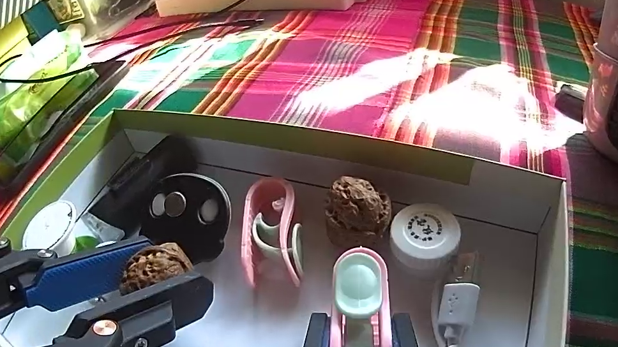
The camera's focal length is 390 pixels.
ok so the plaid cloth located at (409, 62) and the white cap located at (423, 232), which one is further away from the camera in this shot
plaid cloth
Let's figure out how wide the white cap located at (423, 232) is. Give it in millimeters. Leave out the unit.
27
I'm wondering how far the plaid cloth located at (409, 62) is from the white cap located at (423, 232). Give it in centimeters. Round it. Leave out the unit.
16
